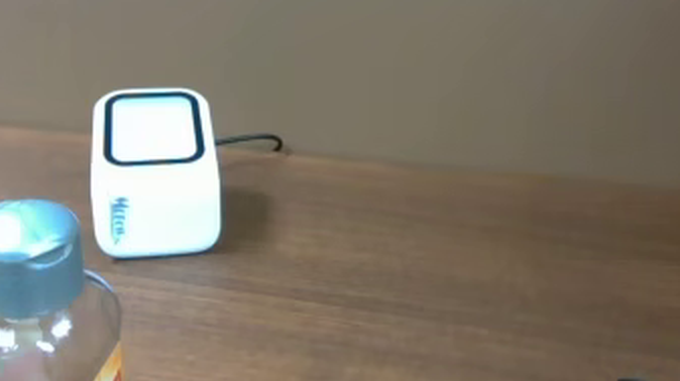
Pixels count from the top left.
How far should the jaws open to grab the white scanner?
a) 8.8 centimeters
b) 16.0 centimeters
a
